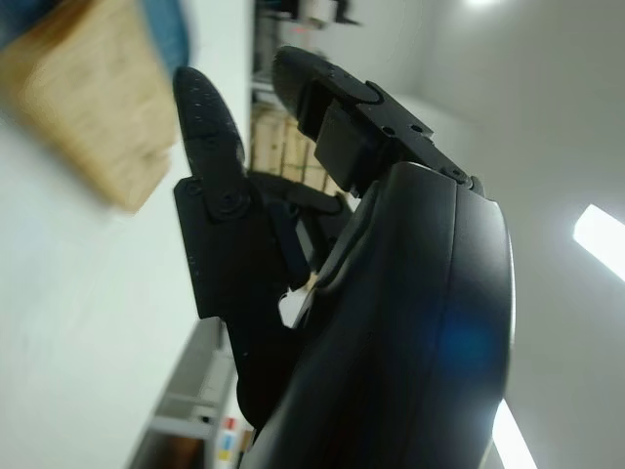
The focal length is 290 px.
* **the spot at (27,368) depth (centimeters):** 17.1
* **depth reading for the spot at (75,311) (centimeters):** 20.4
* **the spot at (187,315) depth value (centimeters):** 42.9
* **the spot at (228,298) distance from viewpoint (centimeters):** 7.0
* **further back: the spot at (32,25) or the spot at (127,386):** spot at (127,386)
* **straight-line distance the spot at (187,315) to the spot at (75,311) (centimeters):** 23.5
